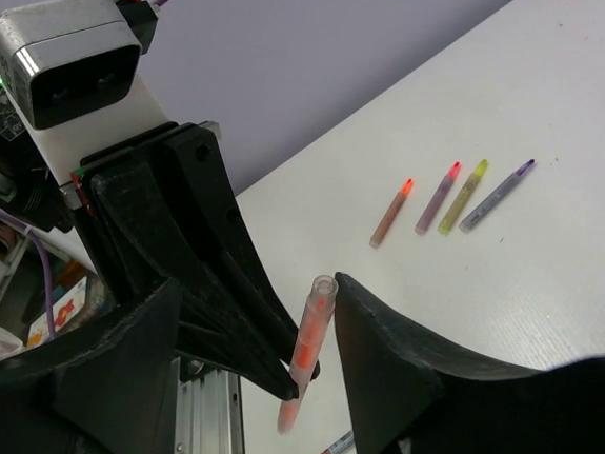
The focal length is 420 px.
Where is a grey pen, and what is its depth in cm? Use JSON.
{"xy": [510, 183], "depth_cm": 43.0}
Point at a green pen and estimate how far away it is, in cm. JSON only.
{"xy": [468, 189], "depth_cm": 46.0}
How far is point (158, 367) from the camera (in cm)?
11.7
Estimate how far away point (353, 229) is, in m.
0.55
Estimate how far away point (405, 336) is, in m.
0.09
